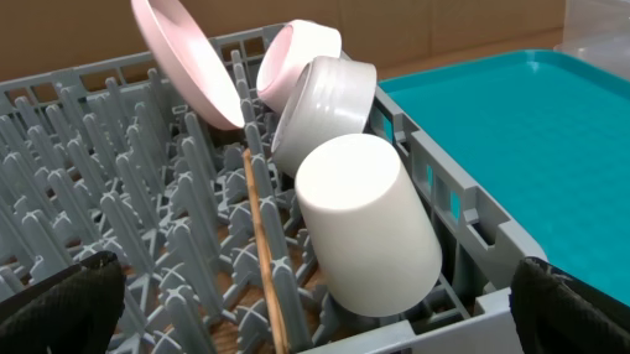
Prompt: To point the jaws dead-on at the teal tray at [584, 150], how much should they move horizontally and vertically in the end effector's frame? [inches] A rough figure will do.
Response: Shift 10 in right and 4 in down.

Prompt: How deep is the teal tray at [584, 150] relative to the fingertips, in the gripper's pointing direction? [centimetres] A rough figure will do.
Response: Around 27 cm forward.

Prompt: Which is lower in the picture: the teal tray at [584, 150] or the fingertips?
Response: The fingertips are lower in the picture.

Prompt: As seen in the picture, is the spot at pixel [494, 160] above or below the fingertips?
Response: The spot at pixel [494, 160] appears above the fingertips in the picture.

